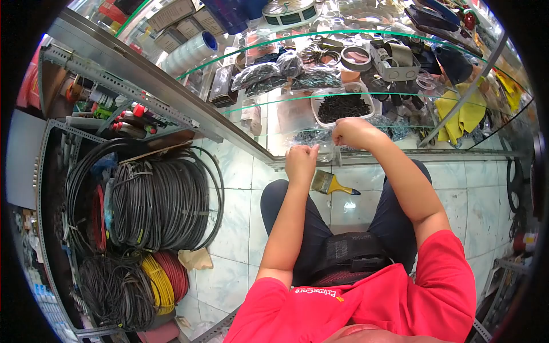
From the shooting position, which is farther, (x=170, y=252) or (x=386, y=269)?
(x=170, y=252)

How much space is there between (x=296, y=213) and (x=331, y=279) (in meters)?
0.172

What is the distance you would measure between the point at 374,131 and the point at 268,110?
569 mm

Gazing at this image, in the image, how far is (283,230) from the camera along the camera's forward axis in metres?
0.371

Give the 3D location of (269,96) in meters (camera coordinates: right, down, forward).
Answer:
(-0.036, -0.389, 0.799)

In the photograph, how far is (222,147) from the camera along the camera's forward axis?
1066 millimetres

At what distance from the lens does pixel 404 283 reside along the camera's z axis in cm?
18.4

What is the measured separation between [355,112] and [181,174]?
0.956 metres

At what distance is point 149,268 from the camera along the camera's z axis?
0.745 meters

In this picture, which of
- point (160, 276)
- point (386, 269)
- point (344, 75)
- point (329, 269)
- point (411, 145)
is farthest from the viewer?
point (160, 276)

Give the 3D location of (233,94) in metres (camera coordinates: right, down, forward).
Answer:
(-0.105, -0.198, 0.387)

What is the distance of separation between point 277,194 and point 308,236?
0.143m

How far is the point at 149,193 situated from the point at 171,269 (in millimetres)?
550

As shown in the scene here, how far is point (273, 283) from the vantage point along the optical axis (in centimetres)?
29.4

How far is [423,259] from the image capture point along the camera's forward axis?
184 mm

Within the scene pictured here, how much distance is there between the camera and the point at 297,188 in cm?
38.8

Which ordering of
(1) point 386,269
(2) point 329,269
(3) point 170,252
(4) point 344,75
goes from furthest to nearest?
(3) point 170,252, (4) point 344,75, (2) point 329,269, (1) point 386,269

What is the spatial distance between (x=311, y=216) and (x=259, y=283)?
8.84 inches

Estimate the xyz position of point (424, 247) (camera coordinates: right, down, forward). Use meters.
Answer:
(0.249, 0.121, 0.202)

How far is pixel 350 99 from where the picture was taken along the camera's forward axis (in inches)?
17.87

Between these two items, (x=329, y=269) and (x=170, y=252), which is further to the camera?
(x=170, y=252)

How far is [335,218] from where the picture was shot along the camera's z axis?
743 millimetres
